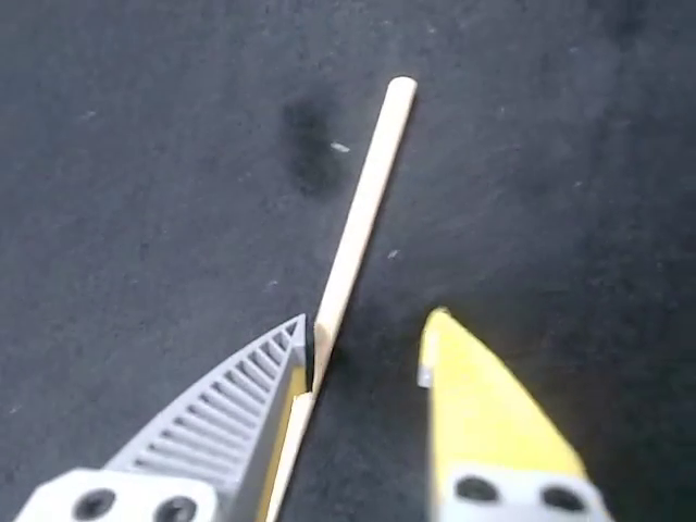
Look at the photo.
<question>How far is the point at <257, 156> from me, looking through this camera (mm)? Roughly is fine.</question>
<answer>121 millimetres</answer>
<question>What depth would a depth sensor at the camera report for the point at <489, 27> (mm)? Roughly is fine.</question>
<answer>106 millimetres</answer>
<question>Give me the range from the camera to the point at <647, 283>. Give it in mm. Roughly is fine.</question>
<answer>103 millimetres</answer>
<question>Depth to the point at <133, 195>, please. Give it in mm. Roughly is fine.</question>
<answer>129 millimetres</answer>
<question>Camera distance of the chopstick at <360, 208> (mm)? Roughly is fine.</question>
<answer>115 millimetres</answer>
